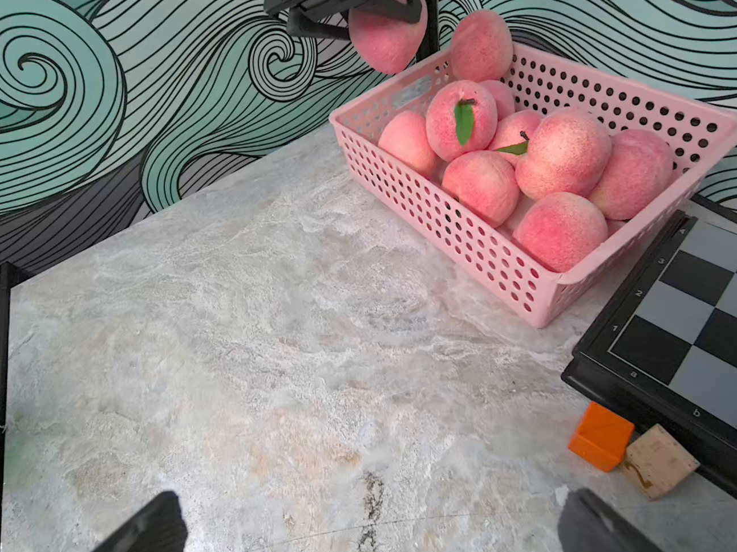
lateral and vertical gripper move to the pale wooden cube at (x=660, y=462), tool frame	right: 19 cm; down: 12 cm
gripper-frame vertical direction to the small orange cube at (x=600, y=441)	down
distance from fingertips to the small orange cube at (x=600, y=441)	24 cm
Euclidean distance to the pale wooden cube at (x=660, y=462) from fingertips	25 cm
